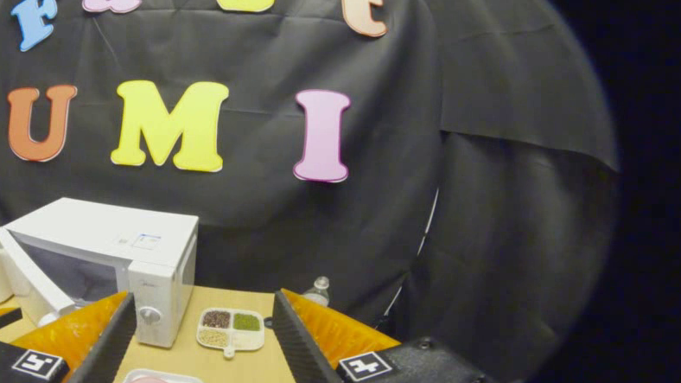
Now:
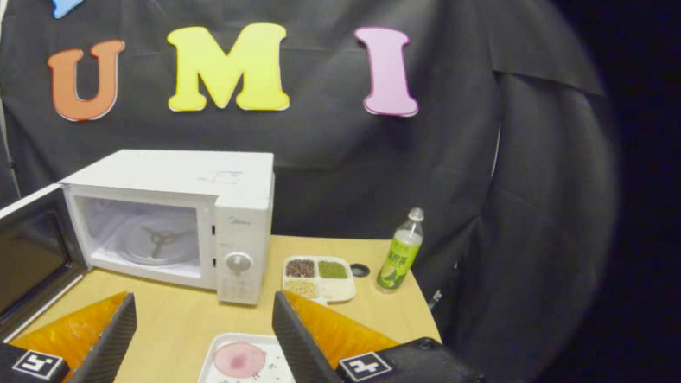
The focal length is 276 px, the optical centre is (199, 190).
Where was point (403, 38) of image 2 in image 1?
[344, 101]
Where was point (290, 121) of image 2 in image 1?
[221, 183]
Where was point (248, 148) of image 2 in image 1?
[178, 208]
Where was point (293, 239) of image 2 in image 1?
[214, 291]
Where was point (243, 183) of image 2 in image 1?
[158, 249]
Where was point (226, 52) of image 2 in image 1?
[169, 110]
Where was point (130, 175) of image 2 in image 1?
[62, 230]
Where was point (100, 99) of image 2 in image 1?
[50, 143]
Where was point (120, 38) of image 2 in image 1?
[74, 83]
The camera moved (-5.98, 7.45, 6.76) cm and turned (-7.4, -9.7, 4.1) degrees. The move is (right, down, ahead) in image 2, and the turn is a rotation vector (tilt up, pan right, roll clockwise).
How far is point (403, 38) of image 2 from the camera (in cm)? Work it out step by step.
Match in image 1: (344, 101)
Lens distortion: too large to triangulate
Estimated depth ≈ 51.7 cm
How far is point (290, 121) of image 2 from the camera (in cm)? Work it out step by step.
Match in image 1: (221, 183)
Lens distortion: too large to triangulate
Estimated depth ≈ 73.0 cm
